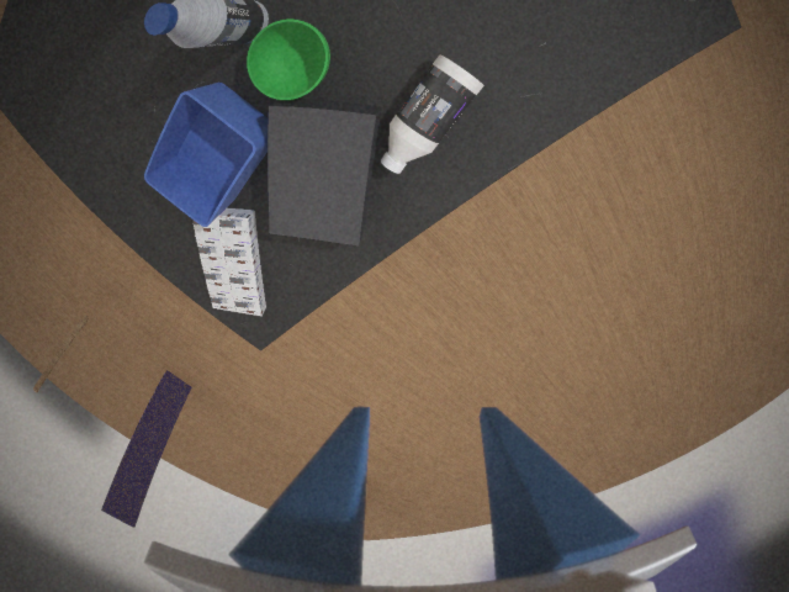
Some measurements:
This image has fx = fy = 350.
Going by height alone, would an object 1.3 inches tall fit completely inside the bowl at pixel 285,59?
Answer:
Yes.
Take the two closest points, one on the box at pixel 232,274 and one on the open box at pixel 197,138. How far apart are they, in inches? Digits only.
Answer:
0.5
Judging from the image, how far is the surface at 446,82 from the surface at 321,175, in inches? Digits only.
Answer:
7.2
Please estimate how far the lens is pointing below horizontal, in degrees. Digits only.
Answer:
50
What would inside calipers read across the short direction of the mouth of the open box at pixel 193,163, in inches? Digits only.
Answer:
4.8
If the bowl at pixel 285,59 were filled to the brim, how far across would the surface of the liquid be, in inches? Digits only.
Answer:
3.7
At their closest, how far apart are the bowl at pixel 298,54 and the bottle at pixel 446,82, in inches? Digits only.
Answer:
3.8
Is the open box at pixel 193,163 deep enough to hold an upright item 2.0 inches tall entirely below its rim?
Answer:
Yes.
